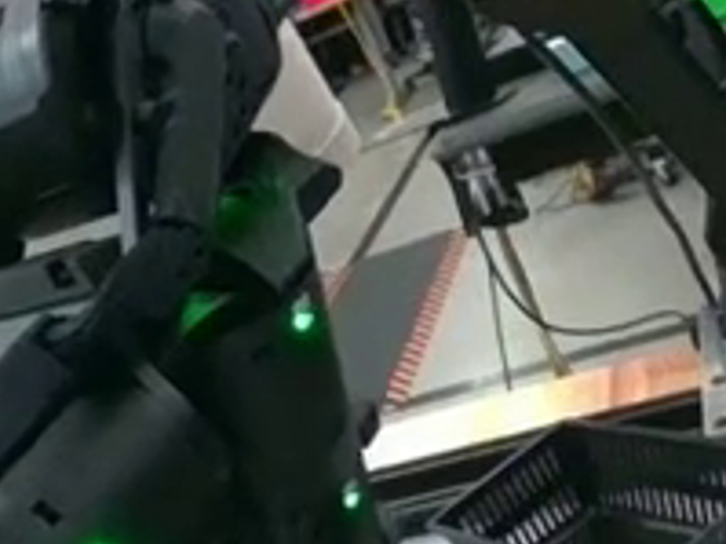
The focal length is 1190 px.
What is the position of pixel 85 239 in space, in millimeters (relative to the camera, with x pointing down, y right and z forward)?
(-7, -59, 246)

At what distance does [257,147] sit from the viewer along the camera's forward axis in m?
0.272

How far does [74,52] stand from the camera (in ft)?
0.793

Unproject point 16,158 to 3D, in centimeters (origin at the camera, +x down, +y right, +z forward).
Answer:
(-2.4, -7.4, 24.9)

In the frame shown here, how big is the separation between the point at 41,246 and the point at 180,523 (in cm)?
7.0

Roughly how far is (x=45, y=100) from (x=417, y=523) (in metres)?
0.538

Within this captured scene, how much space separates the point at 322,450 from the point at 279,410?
20 mm

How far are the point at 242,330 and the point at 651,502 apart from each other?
44.2 centimetres

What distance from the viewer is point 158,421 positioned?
9.25 inches

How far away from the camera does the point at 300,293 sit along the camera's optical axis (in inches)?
10.59

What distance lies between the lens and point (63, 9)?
0.780 ft

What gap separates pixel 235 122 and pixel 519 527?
1.521 ft

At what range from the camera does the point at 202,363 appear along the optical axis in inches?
9.85

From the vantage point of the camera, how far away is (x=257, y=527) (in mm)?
262

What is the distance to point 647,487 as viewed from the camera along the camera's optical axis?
64.5 centimetres

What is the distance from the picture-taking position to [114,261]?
9.28 inches

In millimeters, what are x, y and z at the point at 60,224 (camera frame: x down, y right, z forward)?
(-10, -66, 255)
